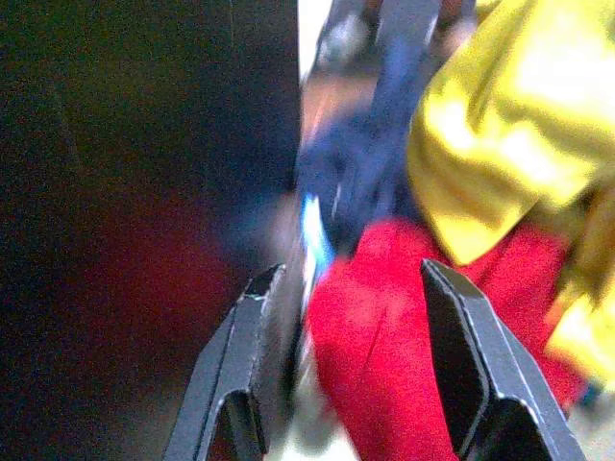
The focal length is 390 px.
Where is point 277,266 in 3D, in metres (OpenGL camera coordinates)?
(-0.009, -0.010, -0.107)

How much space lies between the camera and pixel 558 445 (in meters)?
0.06

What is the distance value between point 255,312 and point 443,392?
0.05m

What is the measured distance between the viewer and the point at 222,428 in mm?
67

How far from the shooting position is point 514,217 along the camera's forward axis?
188mm

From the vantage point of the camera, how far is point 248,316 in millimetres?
83

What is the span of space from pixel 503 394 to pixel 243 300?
0.05 m

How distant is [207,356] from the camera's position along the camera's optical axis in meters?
0.08

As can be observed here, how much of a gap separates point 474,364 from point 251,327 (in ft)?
0.14

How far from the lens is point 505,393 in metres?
0.07

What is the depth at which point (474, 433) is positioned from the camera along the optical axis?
73 millimetres

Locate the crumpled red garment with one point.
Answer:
[404, 355]

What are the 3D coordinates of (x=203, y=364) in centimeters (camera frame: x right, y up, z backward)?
(-2.0, -2.6, -7.5)

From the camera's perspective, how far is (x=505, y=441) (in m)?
0.07
